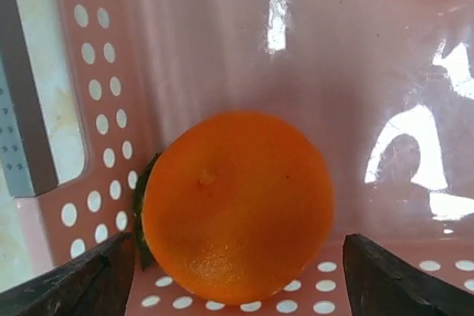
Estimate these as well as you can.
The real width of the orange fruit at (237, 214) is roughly 7.3cm.
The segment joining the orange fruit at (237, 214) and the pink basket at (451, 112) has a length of 10.7cm.
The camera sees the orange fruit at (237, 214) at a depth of 15.0cm.
